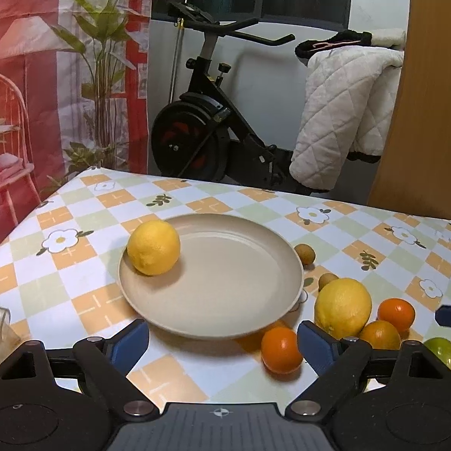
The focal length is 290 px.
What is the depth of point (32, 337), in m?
0.23
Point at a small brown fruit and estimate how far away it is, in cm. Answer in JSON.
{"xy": [305, 251], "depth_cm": 33.5}
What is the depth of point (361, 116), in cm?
68.0
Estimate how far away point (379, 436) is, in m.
0.04
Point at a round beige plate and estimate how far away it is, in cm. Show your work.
Location: (235, 277)
Edge pixels: (118, 276), (302, 276)
Size in pixels = 302 - 118 = 184 px
Actual size: about 18.9 cm
Distance = focal length * actual size / size in pixels = 290 * 18.9 / 184 = 29.8 cm
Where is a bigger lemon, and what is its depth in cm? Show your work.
Location: (153, 246)
Edge pixels: (130, 260), (178, 235)
Size in pixels = sqrt((178 - 130)^2 + (260 - 235)^2) = 54 px
Actual size: about 5.6 cm
Distance = focal length * actual size / size in pixels = 290 * 5.6 / 54 = 30.1 cm
